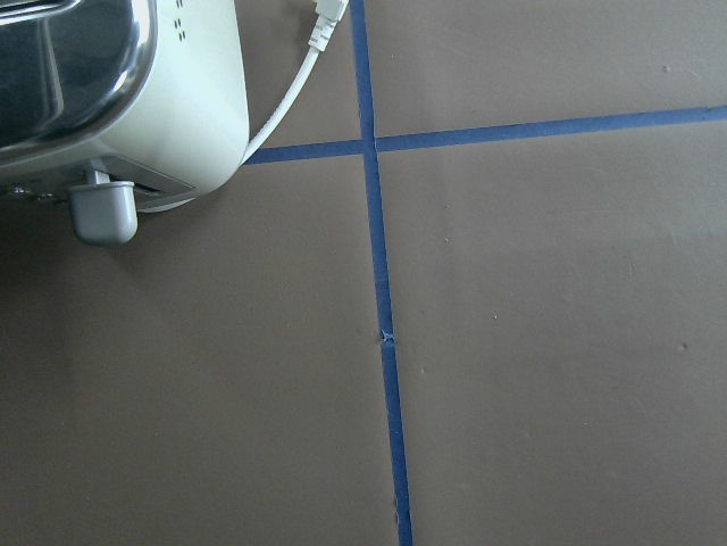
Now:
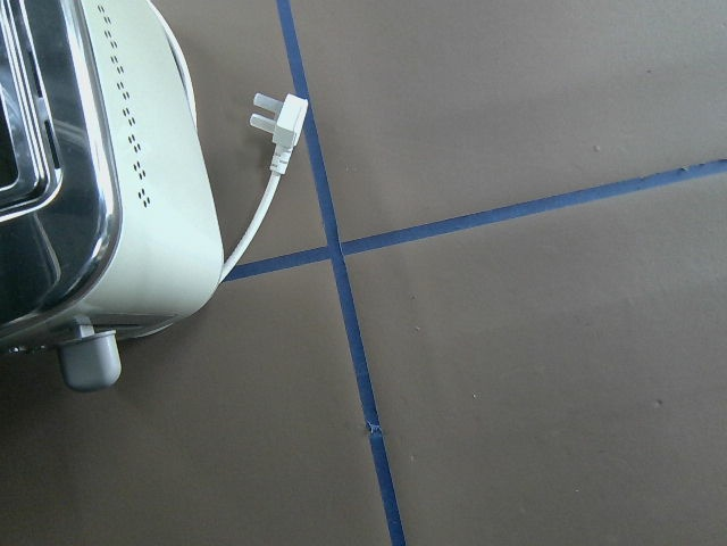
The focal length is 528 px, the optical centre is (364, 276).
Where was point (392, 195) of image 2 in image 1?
[438, 91]
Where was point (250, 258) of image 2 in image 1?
[276, 142]
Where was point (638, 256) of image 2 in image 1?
[690, 192]
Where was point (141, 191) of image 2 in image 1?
[177, 21]
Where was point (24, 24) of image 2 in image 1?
out of view
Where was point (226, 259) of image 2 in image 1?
[251, 139]
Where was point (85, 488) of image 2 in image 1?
[81, 363]
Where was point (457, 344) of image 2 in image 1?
[485, 261]
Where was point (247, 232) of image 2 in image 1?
[275, 112]
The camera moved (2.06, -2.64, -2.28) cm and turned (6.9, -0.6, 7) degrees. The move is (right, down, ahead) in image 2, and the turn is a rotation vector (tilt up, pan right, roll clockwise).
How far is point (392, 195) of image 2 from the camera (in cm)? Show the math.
Match in image 1: (438, 91)
Lens distortion: small
With the camera's turn undone = (438, 91) rotated by (-6.9, 0.6, -7) degrees = (422, 152)
Shift in y = 152 - 195 = -43 px
Pixels from centre = 152 - 276 = -124 px
Depth = (focal length * move down - pixels from centre * move ahead) / shift = (528 * (-2.64) - (-124) * (-2.28)) / (-43) = (-1393.92 - 282.72) / (-43) = -1676.64 / (-43) = 39.0 cm
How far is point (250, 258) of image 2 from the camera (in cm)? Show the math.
Match in image 1: (276, 142)
Lens distortion: small
With the camera's turn undone = (276, 142) rotated by (-6.9, 0.6, -7) degrees = (272, 219)
Shift in y = 219 - 258 = -39 px
Pixels from centre = 219 - 276 = -57 px
Depth = (focal length * move down - pixels from centre * move ahead) / shift = (528 * (-2.64) - (-57) * (-2.28)) / (-39) = (-1393.92 - 129.96) / (-39) = -1523.88 / (-39) = 39.1 cm
